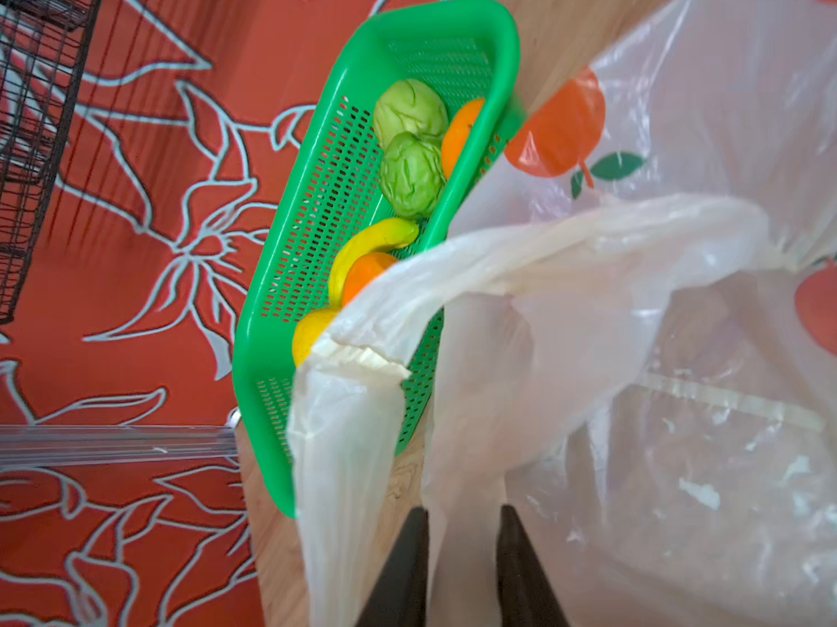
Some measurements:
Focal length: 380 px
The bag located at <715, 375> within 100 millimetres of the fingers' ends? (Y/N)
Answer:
N
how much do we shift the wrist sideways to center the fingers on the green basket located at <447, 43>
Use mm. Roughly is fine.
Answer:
left by 4
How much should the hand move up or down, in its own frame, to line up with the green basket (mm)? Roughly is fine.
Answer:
up by 126
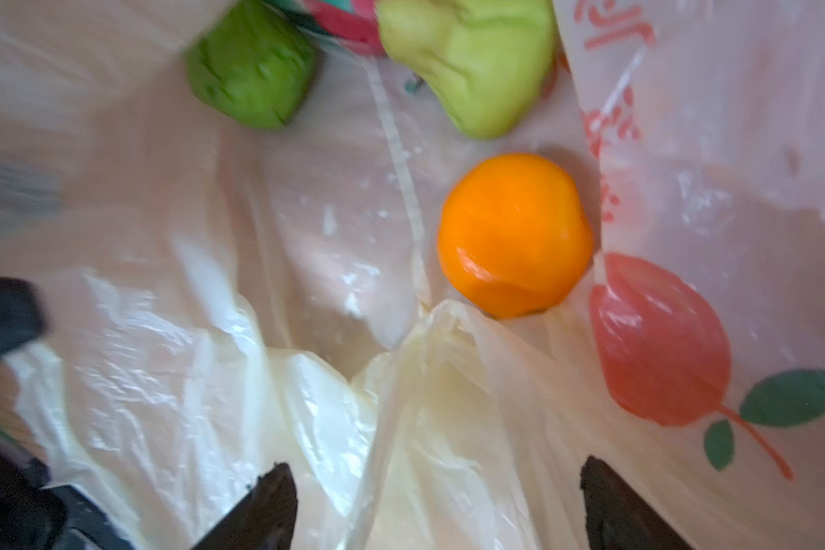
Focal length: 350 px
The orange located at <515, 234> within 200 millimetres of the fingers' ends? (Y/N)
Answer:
Y
